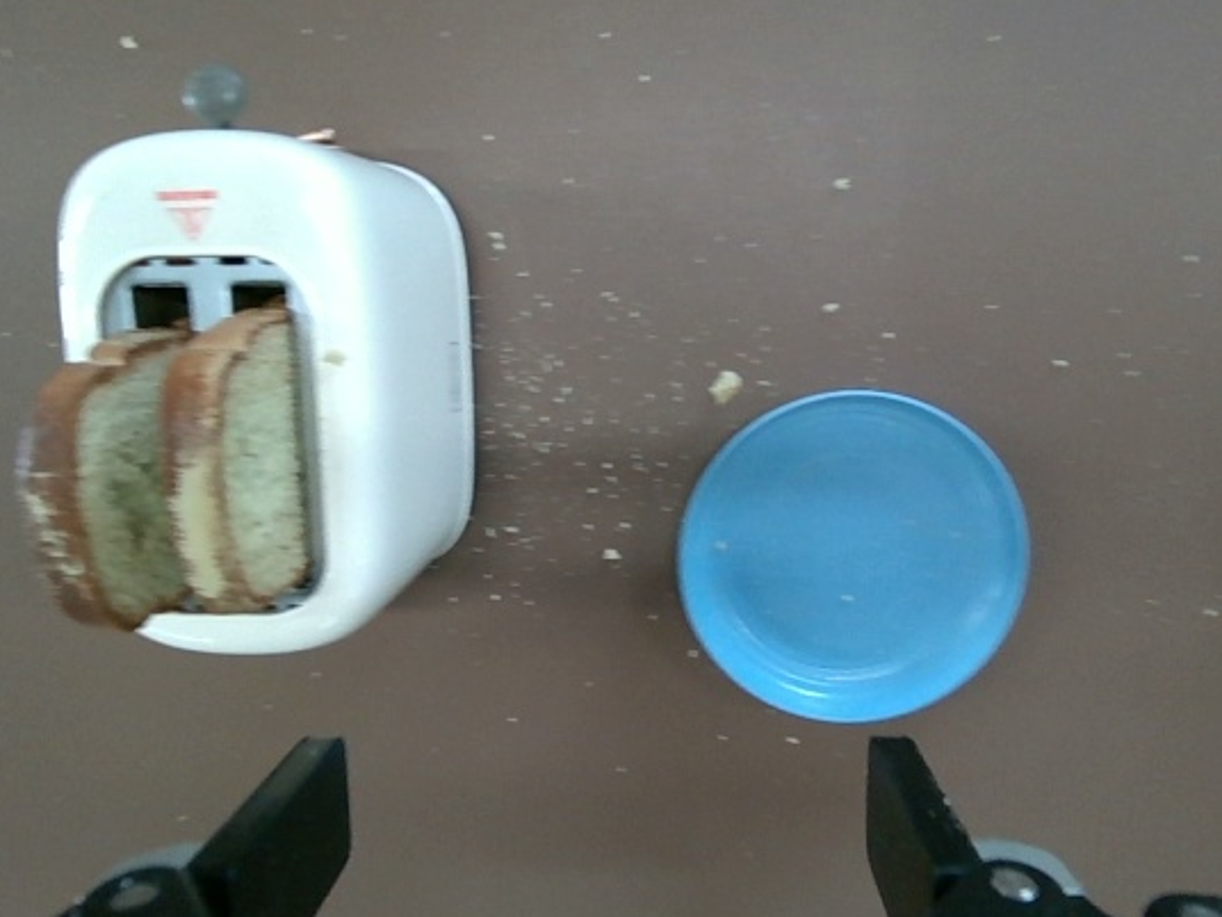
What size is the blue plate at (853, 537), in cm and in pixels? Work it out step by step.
Actual span ≈ 19.8 cm
Edge pixels: (680, 555), (1027, 555)
Span in pixels = 1027 - 680 = 347 px
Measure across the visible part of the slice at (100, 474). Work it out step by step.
Actual span ≈ 10.2 cm
Edge pixels: (98, 623), (103, 340)
Span in pixels = √((103 - 98)² + (623 - 340)²) = 283 px
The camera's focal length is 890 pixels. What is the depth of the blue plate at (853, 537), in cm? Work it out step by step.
Depth = focal length · actual span / span in pixels = 890 · 19.8 / 347 = 50.8 cm
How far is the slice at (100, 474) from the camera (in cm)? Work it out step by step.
Depth = focal length · actual span / span in pixels = 890 · 10.2 / 283 = 32.1 cm
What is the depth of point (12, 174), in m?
0.51
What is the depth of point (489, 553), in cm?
53.6
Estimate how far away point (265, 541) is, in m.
0.33
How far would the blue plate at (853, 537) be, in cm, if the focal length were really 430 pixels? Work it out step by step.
Depth = focal length · actual span / span in pixels = 430 · 19.8 / 347 = 24.5 cm
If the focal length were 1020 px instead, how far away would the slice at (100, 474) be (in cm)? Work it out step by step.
Depth = focal length · actual span / span in pixels = 1020 · 10.2 / 283 = 36.8 cm
